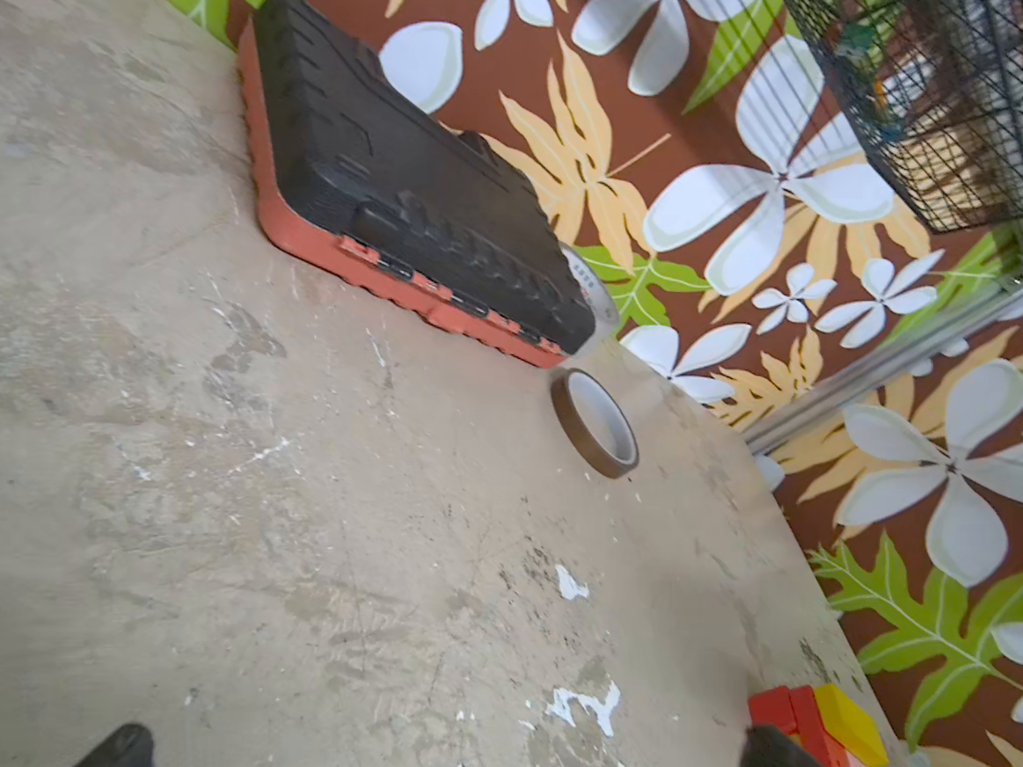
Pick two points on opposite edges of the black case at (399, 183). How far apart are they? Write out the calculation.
Actual size: about 27.1 cm
Opposite edges: (261, 74), (590, 334)
Size in pixels = sqrt((590 - 261)^2 + (334 - 74)^2) = 419 px
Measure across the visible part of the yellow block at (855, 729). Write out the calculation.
Actual size: about 6.4 cm
Opposite edges: (816, 694), (888, 760)
Size in pixels = sqrt((888 - 816)^2 + (760 - 694)^2) = 98 px
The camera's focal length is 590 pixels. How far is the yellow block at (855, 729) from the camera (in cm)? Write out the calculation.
Distance = focal length * actual size / size in pixels = 590 * 6.4 / 98 = 38.5 cm
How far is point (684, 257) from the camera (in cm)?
65.6
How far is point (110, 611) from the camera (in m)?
0.179
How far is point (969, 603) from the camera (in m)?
0.687
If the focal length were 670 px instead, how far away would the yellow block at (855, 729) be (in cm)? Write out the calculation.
Distance = focal length * actual size / size in pixels = 670 * 6.4 / 98 = 43.8 cm
